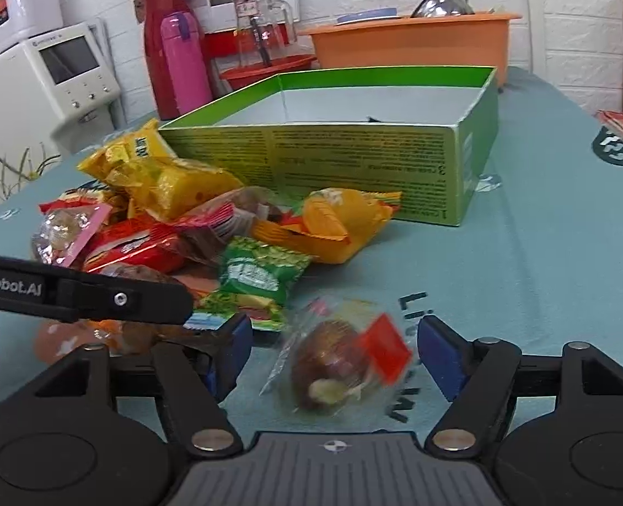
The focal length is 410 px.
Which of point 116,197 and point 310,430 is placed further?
point 116,197

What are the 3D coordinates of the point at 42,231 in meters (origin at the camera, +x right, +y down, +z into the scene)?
(-0.205, -0.012, 0.265)

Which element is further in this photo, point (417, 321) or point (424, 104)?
point (424, 104)

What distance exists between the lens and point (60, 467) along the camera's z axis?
4.7 cm

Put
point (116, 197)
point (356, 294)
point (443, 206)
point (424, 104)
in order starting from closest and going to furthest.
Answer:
point (356, 294) < point (443, 206) < point (116, 197) < point (424, 104)

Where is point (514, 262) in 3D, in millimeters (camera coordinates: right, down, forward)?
(113, 6, 210)

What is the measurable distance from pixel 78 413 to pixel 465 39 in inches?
21.42

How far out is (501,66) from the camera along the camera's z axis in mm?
478

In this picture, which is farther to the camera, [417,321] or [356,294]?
[356,294]

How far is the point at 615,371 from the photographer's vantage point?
0.068 m

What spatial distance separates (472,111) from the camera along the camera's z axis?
243mm

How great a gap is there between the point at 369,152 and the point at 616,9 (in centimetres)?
72.6

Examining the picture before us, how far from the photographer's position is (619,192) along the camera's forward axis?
241mm

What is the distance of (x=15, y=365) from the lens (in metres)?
0.209

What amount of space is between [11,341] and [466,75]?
46.3 cm

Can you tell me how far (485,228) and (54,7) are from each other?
1019 millimetres

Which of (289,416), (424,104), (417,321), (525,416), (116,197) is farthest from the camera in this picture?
(424,104)

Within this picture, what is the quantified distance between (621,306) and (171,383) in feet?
0.650

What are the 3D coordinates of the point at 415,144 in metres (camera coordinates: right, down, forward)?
(0.061, -0.064, 0.232)

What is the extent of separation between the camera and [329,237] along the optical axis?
0.207 metres

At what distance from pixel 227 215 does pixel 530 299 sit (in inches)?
6.48

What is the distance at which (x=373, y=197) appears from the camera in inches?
9.20

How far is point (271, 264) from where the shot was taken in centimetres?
20.3
